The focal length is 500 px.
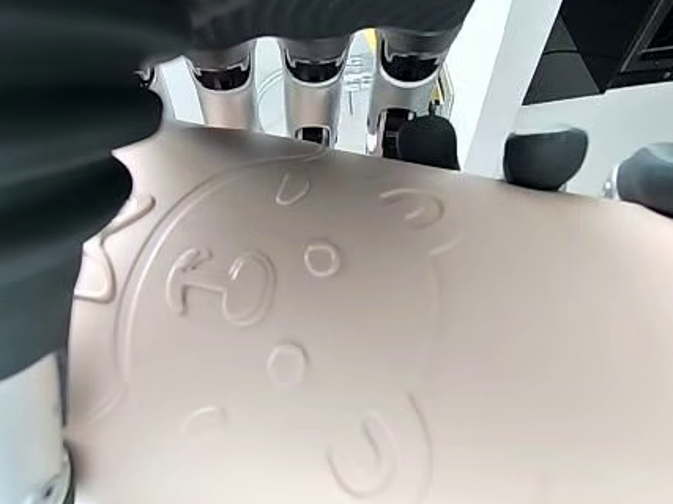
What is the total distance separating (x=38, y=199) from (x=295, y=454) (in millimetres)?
48

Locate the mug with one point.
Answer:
(443, 348)

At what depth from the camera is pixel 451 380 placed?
7.3 cm

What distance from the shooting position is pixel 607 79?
555 mm

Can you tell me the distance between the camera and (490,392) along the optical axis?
0.072 meters

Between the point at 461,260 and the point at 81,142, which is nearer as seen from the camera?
the point at 81,142

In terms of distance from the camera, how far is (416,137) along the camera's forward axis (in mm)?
124

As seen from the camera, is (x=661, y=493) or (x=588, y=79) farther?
(x=588, y=79)

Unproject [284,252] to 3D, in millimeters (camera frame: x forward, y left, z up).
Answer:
(83, 9, 0)

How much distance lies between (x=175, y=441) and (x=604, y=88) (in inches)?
24.47

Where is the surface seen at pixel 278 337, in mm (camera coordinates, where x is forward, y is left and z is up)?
(77, 9, -13)

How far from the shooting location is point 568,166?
0.313 ft

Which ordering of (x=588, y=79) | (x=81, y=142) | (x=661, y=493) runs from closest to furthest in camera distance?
(x=81, y=142), (x=661, y=493), (x=588, y=79)

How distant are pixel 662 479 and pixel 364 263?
0.049 meters

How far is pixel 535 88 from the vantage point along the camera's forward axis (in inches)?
21.88

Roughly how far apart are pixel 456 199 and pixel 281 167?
0.100 ft

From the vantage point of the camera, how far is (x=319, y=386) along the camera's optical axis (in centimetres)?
7.4

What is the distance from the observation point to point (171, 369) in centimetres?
7.7
